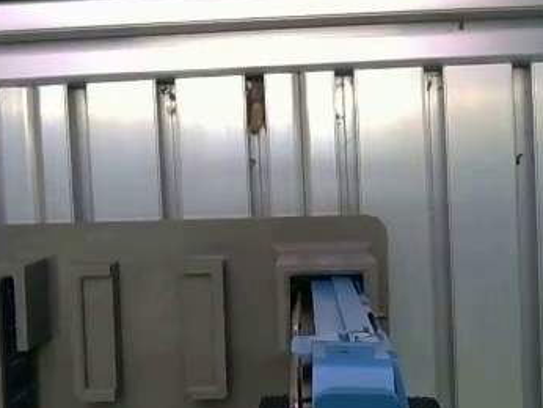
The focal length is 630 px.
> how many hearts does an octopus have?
an octopus has three hearts.
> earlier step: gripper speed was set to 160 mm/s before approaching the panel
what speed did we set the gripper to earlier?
the gripper speed was set to 160 mm/s.
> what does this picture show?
it shows a blue mechanical part at a rectangular opening in a grey-brown panel that lies on a ribbed metal surface.
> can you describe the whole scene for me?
a grey-brown panel with raised rectangular frames sits on a ribbed silver metal surface. a blue mechanical part comes in from the bottom and lines up with the rectangular opening on the panel's right side. there are some dark specks and a small brown bit in the grooves of the metal.
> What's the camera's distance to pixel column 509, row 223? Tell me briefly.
The depth of pixel column 509, row 223 is 27.7 cm.
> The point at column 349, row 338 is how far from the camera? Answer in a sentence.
Relative to the camera, the point at column 349, row 338 sits at a depth of 15.3 cm.
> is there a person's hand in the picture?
no, there isn't
